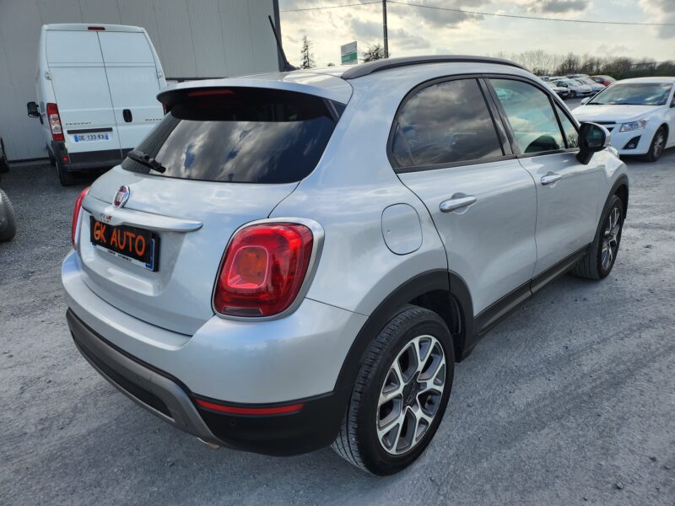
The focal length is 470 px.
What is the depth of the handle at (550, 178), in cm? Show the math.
Opposite edges: (540, 183), (560, 174)
Real span ≈ 11.1 cm
Apparent span = sqrt((560 - 540)^2 + (183 - 174)^2) = 22 px
Distance from the camera = focal length * real span / apparent span = 470 * 11.1 / 22 = 237.1 cm
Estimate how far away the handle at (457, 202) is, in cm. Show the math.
Opposite edges: (439, 209), (476, 197)
Real span ≈ 14.2 cm
Apparent span = sqrt((476 - 439)^2 + (209 - 197)^2) = 39 px
Distance from the camera = focal length * real span / apparent span = 470 * 14.2 / 39 = 171.1 cm
